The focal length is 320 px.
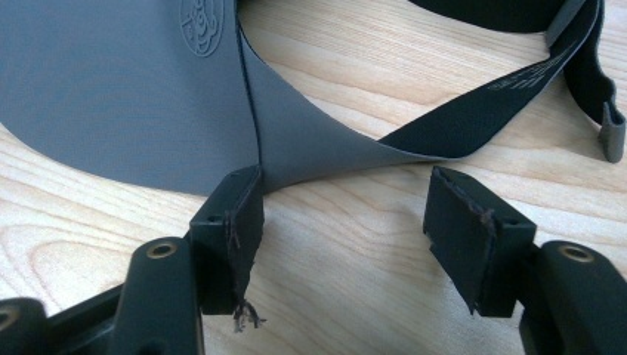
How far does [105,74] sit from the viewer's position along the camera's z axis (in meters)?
0.118

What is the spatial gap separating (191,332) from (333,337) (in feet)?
0.188

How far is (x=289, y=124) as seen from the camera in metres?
0.095

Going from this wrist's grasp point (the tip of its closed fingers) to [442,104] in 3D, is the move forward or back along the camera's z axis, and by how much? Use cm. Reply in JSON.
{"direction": "forward", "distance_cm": 2.2}

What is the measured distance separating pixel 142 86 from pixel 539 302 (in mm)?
130

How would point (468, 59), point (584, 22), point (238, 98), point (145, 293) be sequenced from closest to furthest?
point (145, 293), point (238, 98), point (584, 22), point (468, 59)

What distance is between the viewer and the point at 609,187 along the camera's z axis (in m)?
0.115

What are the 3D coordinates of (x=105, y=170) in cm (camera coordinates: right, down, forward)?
(-7.7, -0.2, 11.9)

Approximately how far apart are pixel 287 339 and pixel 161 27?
0.108 meters

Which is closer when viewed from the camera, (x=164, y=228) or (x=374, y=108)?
(x=164, y=228)

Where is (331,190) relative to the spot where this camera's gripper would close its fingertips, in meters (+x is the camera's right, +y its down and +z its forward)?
(-0.002, -0.002, 0.004)

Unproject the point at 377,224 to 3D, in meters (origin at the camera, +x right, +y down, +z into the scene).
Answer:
(0.022, 0.016, 0.110)

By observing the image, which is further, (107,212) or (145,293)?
(107,212)

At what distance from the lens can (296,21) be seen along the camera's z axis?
164 mm

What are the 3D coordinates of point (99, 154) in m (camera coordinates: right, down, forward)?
(-0.080, -0.008, 0.120)

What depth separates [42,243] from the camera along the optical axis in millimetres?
107

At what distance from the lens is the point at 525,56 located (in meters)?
0.150

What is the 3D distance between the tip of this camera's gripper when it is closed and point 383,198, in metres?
0.016

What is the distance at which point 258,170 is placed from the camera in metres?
0.104

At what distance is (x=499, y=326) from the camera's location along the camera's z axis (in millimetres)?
93

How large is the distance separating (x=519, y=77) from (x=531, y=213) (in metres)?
0.058

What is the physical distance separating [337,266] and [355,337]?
21 mm

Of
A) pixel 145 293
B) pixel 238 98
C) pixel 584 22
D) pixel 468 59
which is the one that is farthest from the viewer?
pixel 468 59

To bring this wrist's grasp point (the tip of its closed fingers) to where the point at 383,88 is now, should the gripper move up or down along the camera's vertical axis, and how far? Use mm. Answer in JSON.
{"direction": "up", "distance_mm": 46}

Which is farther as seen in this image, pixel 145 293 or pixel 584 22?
pixel 584 22

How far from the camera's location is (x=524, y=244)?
6.3 centimetres

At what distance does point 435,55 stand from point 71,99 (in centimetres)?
15.5
